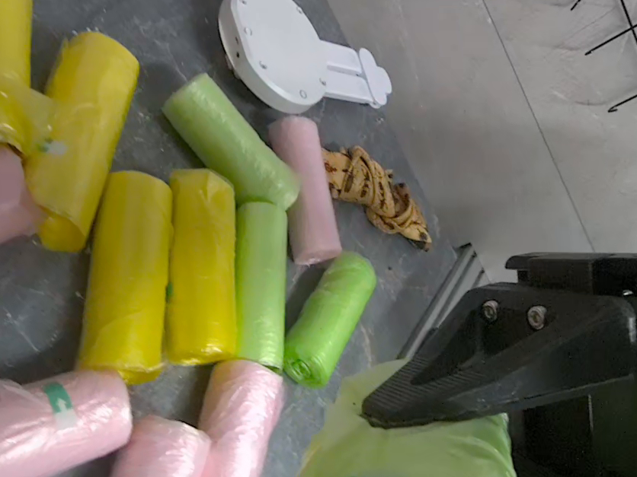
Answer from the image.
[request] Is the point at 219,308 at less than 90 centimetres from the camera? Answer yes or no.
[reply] Yes.
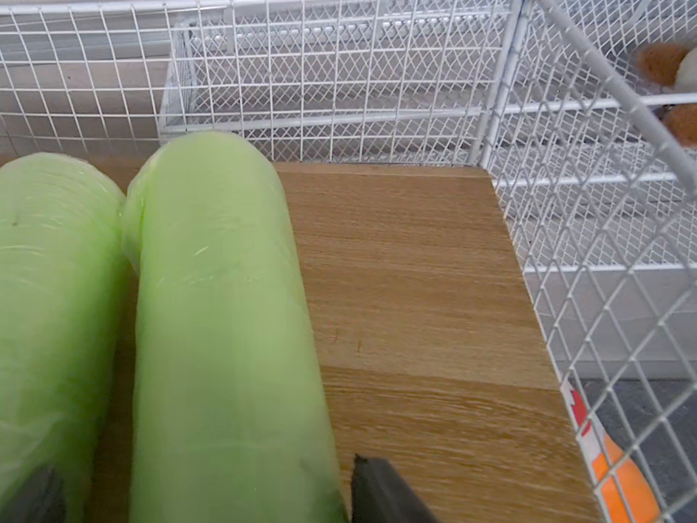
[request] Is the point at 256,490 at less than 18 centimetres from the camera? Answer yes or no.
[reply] Yes.
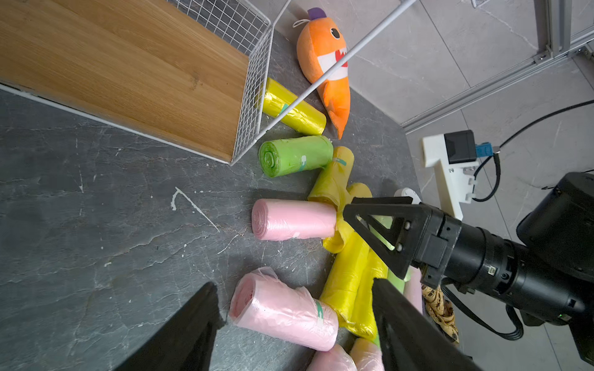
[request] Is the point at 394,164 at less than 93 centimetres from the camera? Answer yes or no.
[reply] Yes.
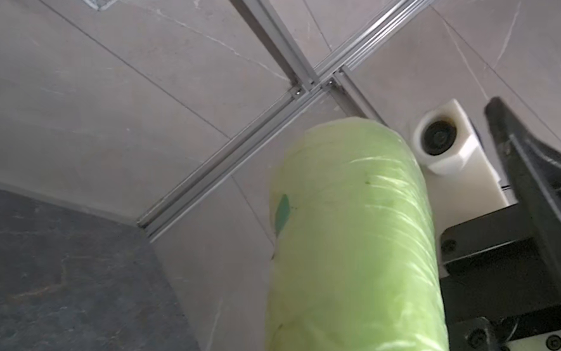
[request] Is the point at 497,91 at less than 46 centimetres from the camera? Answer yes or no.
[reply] No.
